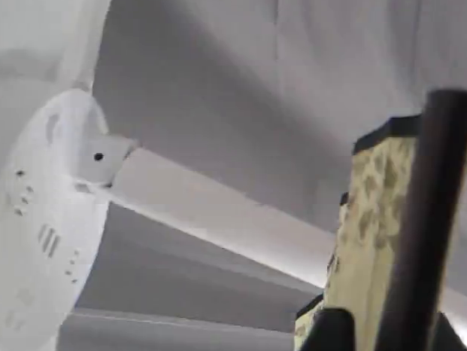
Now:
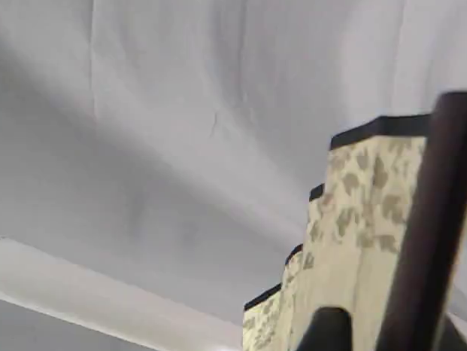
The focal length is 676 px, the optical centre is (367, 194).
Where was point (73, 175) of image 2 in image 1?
[259, 155]
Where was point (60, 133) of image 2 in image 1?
[248, 115]
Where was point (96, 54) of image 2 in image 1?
[282, 39]
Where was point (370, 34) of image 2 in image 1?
out of view
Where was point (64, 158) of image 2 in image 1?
[251, 139]
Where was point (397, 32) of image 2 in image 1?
out of view
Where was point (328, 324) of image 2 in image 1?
on the gripper
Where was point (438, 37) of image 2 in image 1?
out of view
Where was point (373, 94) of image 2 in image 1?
out of view
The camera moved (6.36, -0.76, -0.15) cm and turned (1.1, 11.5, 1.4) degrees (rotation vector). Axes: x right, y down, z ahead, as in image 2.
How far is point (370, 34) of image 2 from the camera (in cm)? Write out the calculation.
In image 1: out of view, so can't triangulate
Depth ≈ 128.2 cm
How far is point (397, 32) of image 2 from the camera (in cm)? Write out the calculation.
In image 1: out of view, so can't triangulate
Depth ≈ 129.7 cm
